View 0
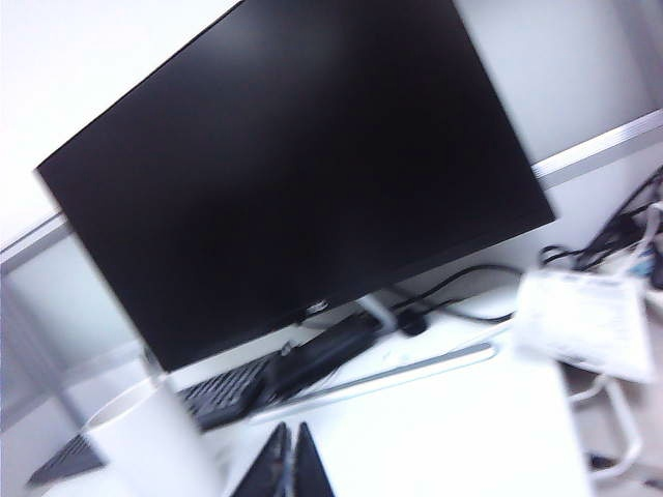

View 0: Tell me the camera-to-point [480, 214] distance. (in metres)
0.453
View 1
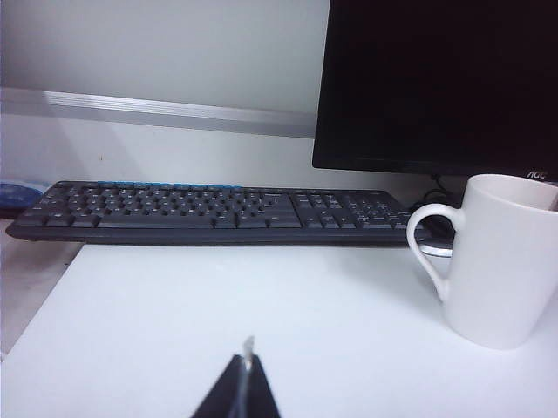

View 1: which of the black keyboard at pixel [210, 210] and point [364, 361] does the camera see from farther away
black keyboard at pixel [210, 210]
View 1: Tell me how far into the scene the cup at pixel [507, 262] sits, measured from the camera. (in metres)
0.287
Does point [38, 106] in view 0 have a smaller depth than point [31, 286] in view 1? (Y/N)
N
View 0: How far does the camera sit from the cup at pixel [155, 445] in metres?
0.419
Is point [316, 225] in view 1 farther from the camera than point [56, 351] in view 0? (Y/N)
N
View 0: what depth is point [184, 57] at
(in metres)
0.501
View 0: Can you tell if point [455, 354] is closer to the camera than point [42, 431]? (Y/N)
Y
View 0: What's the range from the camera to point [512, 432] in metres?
0.346
